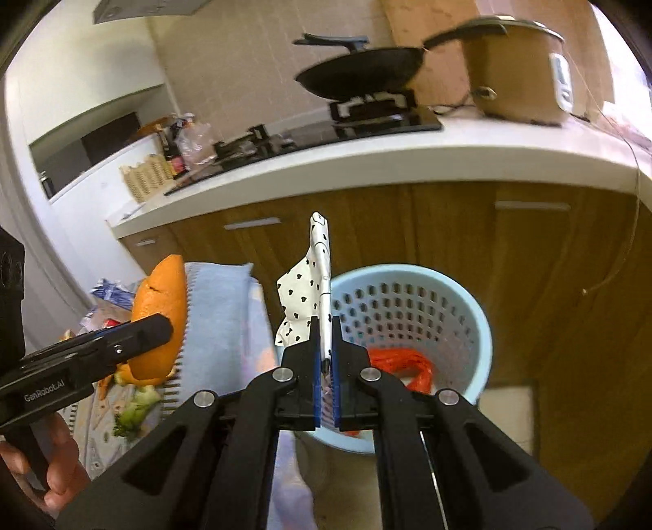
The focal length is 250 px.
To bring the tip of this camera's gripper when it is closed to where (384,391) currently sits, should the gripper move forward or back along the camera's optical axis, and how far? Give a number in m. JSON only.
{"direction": "back", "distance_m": 0.059}

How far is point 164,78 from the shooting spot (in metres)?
0.781

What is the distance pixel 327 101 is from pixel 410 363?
86.7cm

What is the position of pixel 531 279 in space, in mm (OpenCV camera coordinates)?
(393, 28, 360)

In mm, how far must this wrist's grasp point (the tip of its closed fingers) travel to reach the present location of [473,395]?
184

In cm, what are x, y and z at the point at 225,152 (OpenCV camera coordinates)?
(-30.8, -34.6, 67.4)

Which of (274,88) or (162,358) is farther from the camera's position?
(274,88)

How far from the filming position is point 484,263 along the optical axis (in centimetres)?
37.9

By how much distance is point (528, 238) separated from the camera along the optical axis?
31.5 centimetres

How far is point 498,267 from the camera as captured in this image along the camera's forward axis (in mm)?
372

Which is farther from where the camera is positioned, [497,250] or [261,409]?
[497,250]

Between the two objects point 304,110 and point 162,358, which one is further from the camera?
point 304,110

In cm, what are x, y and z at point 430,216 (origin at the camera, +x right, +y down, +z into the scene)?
(16.2, -7.5, 35.9)

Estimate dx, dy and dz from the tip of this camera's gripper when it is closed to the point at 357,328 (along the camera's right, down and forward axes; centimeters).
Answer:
(5.6, 7.7, 30.8)

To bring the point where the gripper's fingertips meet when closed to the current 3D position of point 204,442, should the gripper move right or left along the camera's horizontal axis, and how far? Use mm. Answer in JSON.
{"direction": "left", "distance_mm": 34}

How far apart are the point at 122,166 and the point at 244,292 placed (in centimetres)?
89.9

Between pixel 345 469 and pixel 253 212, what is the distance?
31.02 inches

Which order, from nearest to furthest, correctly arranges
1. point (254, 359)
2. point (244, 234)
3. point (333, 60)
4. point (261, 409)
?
point (261, 409) < point (254, 359) < point (333, 60) < point (244, 234)

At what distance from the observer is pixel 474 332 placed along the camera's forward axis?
0.857 ft

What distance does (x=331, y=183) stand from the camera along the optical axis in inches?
14.17

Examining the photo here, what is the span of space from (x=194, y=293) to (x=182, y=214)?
0.830 feet

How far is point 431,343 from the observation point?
402 mm

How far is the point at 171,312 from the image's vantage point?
135 mm

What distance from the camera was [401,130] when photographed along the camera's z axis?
35.4cm

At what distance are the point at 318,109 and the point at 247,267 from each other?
703 millimetres

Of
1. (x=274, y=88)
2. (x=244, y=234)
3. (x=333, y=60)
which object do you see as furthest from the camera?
(x=274, y=88)

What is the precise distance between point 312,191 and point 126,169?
34.80 inches
